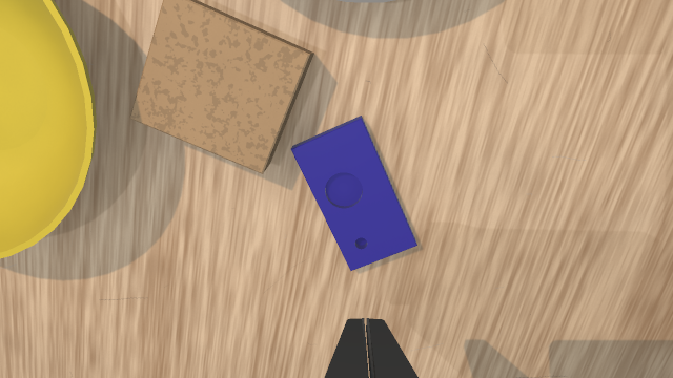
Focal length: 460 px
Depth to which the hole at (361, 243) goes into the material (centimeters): 0.5
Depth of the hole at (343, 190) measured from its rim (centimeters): 0.3
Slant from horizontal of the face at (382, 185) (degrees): 1
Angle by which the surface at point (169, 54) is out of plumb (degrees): 90
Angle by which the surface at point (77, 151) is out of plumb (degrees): 43
